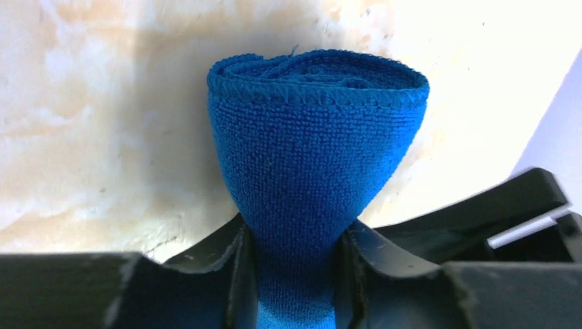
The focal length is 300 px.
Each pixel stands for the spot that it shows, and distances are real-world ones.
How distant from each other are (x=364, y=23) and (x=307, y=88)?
9.6 cm

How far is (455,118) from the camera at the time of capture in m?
0.27

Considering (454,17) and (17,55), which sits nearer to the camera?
(17,55)

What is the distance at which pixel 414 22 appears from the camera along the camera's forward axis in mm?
174

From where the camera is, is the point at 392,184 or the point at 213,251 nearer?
the point at 213,251

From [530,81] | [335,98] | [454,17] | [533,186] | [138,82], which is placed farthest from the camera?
[530,81]

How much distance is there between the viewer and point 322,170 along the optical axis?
85 mm

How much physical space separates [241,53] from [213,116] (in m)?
0.04

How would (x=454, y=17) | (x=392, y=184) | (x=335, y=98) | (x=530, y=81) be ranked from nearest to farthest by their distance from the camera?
(x=335, y=98) < (x=454, y=17) < (x=392, y=184) < (x=530, y=81)

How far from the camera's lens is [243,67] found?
0.11m

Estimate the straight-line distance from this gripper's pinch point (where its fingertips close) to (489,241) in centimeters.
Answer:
12.2

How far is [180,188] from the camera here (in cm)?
12.4

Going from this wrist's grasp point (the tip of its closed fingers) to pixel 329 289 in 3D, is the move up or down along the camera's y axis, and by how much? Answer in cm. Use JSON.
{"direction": "down", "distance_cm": 3.0}

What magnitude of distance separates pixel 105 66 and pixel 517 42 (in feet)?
1.15

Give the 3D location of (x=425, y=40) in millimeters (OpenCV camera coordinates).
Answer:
(83, -80, 189)

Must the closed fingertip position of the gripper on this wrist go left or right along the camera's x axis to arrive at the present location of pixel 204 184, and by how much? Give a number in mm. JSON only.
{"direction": "left", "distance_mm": 40}

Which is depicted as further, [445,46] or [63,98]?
[445,46]

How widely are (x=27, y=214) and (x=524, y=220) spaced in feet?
0.69

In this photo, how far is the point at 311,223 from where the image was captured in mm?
96

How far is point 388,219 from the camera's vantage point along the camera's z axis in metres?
0.28

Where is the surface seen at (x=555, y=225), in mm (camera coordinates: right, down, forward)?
(134, 31, 151)

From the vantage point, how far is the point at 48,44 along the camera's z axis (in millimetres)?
79

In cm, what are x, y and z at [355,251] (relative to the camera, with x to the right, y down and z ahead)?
(1.7, 2.4, 8.2)

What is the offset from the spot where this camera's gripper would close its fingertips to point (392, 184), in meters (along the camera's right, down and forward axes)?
(0.081, -0.002, 0.101)

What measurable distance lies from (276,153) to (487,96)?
304 mm

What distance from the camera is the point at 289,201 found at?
92 millimetres

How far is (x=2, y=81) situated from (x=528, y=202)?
0.21 metres
